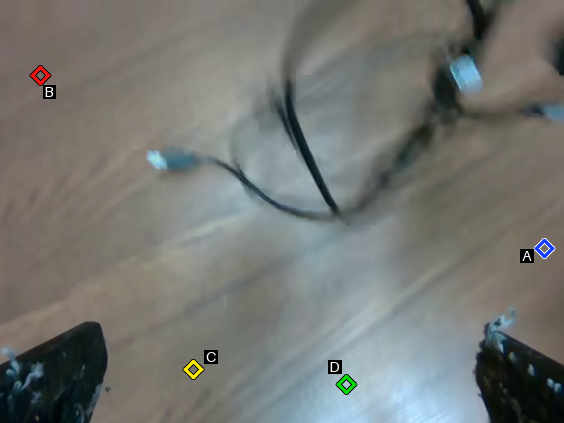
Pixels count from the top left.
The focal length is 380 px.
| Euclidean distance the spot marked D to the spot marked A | 28.4 cm |
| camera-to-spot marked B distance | 44.1 cm |
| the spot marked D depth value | 42.6 cm |
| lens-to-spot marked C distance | 42.4 cm |
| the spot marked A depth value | 43.9 cm |
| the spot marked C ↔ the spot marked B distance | 37.3 cm |
